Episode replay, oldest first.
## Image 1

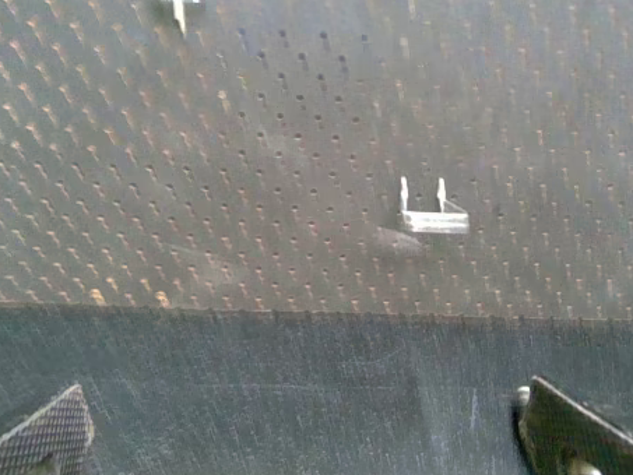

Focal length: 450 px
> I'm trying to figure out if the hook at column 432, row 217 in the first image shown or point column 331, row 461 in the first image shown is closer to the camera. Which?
point column 331, row 461 in the first image shown
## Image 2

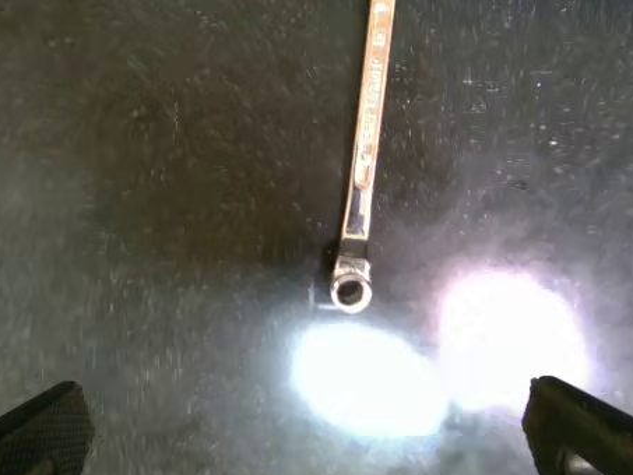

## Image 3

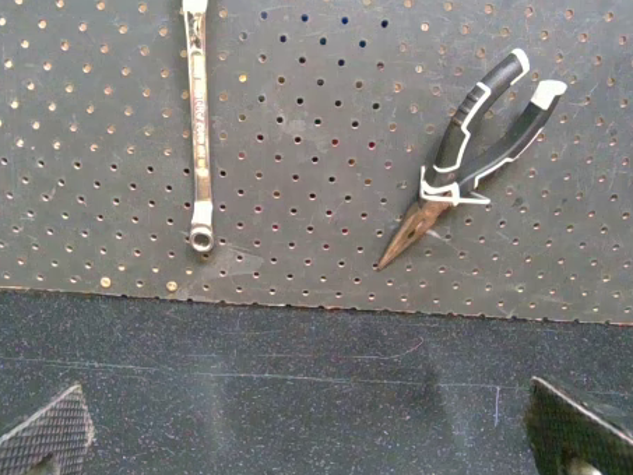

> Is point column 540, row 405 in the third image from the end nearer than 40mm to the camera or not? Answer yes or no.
no
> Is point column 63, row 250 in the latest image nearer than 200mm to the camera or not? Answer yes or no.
no
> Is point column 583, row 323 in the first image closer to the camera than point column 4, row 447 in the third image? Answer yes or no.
no
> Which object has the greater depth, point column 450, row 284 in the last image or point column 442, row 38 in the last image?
point column 450, row 284 in the last image
